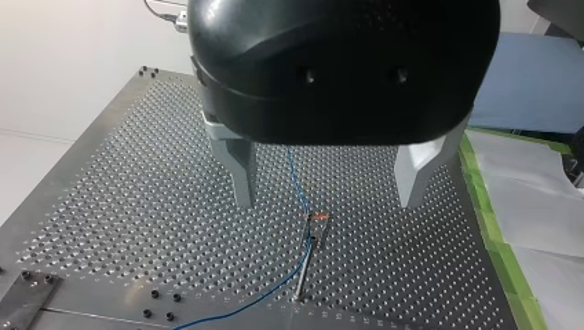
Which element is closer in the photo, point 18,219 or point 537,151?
point 18,219

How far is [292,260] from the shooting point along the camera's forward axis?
66.2cm

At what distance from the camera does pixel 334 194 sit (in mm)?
808

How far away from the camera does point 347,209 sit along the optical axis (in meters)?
0.78

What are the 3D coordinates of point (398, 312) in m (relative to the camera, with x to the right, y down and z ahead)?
(0.150, 0.198, 0.616)

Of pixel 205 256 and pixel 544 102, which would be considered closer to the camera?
pixel 205 256

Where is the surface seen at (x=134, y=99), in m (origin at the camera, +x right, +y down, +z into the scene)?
(-0.372, -0.180, 0.963)

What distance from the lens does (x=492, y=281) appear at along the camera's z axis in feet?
2.28

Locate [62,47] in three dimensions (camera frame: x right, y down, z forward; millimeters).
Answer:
(-865, -483, 1551)

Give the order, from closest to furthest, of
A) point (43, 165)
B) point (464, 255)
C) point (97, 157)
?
1. point (464, 255)
2. point (97, 157)
3. point (43, 165)

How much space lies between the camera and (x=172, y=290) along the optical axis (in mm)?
585

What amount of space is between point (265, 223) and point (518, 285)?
435 millimetres

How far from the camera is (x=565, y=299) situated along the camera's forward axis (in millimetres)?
693

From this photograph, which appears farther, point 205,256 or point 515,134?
point 515,134

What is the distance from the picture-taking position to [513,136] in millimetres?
1122

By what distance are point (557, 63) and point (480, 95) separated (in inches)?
12.32

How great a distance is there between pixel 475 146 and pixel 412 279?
521 mm

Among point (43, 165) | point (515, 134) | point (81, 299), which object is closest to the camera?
point (81, 299)

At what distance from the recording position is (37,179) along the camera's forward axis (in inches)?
65.82

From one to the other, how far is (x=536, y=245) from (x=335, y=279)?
1.374 ft

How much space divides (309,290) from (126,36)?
1.28m

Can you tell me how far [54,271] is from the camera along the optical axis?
579mm

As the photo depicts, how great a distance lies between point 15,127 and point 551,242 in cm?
200.8
